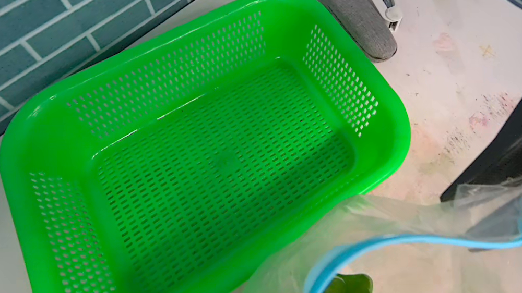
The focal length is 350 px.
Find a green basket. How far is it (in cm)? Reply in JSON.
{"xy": [182, 156], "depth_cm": 43.6}
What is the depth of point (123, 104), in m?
0.41
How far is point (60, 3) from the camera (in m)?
0.41
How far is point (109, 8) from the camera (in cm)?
45.8
